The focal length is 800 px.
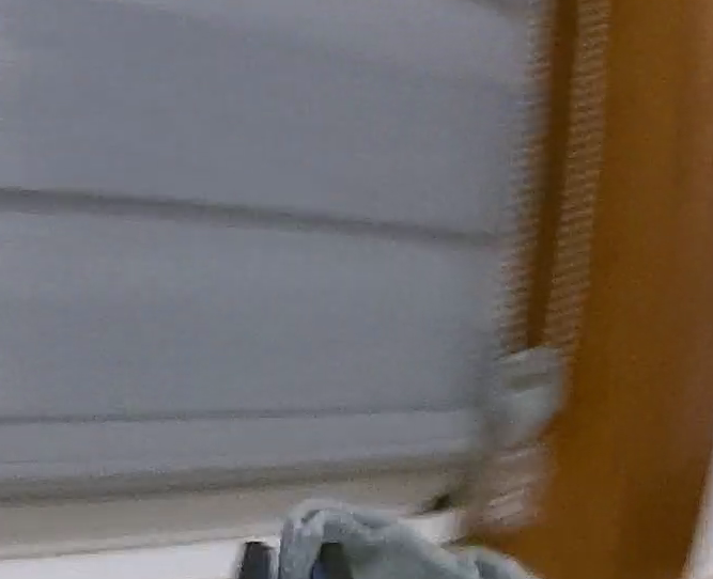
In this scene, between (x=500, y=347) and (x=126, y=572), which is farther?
(x=500, y=347)

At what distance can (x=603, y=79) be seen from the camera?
0.365 m

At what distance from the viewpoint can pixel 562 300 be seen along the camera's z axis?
1.262 ft

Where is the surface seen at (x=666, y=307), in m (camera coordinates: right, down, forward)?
(0.144, 0.006, 0.351)

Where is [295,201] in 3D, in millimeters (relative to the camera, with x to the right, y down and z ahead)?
(-24, -35, 315)

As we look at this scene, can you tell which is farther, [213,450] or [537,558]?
[537,558]

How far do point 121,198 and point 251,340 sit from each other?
0.262 ft

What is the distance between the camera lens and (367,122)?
326mm

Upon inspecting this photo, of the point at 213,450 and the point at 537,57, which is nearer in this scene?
the point at 213,450

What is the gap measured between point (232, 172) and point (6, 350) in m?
0.106

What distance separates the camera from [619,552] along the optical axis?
0.363 m

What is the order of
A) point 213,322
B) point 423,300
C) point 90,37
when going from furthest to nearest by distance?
1. point 423,300
2. point 213,322
3. point 90,37

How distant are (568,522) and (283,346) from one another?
17.7 cm

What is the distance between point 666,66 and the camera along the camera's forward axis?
0.344 metres

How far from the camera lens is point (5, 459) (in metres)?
0.265

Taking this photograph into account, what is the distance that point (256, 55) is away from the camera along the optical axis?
0.292 m

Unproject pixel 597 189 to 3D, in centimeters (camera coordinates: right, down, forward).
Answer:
(11.6, -4.9, 37.1)

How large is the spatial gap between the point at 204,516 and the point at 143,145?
0.549ft

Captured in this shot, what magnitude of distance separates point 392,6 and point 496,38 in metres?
0.061

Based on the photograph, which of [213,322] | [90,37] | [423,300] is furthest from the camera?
[423,300]

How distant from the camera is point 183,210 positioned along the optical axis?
0.951 ft

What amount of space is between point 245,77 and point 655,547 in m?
0.295

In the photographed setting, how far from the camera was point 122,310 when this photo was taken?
0.284 metres
